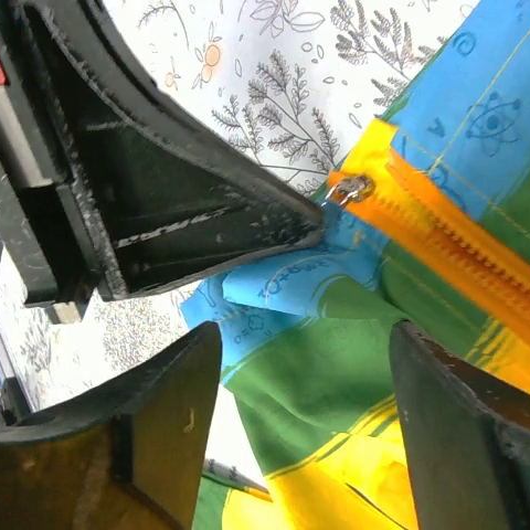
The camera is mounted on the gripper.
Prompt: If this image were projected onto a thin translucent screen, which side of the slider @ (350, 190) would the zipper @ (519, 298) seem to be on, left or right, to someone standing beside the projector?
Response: right

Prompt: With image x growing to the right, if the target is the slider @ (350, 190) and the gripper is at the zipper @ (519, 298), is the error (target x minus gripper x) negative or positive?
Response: negative

